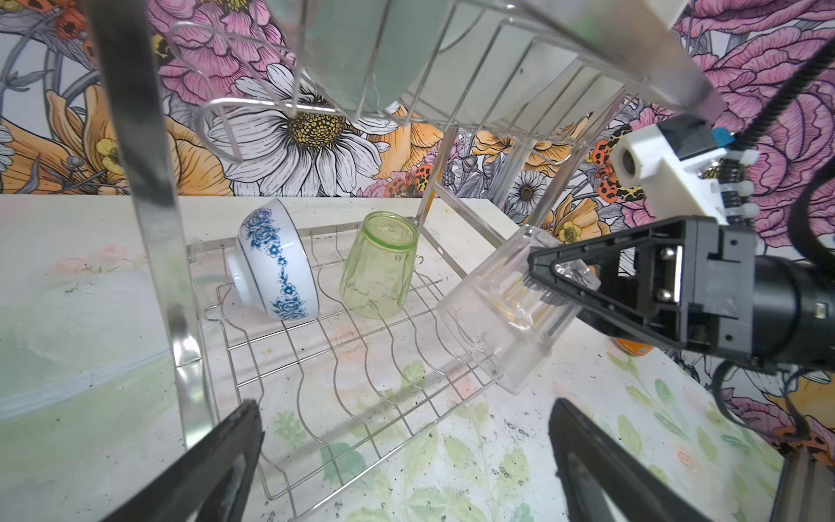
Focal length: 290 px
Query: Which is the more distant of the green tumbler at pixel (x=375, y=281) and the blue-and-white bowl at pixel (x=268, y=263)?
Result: the green tumbler
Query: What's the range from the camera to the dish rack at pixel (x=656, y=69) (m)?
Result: 0.099 metres
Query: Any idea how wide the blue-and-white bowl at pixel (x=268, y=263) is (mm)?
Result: 67 millimetres
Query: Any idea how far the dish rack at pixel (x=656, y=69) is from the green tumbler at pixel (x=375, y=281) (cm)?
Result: 25.7 centimetres
